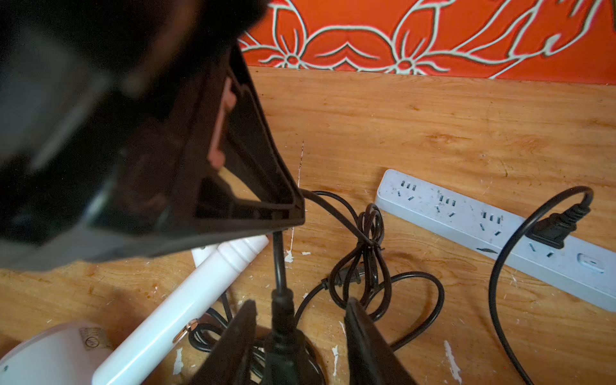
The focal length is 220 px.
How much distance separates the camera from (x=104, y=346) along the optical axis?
19.2cm

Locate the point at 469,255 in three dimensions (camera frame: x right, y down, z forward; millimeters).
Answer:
(188, 70, 240)

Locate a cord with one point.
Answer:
(278,260)

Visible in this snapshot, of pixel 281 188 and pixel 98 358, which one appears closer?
pixel 281 188

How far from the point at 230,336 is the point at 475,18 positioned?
0.534m

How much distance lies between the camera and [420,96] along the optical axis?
38.9 centimetres

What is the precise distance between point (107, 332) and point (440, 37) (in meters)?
0.631

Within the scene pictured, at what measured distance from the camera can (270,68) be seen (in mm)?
480

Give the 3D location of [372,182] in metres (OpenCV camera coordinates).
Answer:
(0.099, -0.008, 0.301)

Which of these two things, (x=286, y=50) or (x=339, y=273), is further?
(x=286, y=50)

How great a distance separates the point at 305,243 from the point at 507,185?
27.2cm

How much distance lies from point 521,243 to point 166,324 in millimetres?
340

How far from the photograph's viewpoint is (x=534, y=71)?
0.391 m

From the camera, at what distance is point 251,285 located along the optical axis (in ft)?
0.794

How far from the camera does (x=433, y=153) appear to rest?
0.317 metres

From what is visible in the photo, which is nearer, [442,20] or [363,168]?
[363,168]

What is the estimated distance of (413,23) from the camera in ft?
1.270

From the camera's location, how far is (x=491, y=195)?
27.4cm
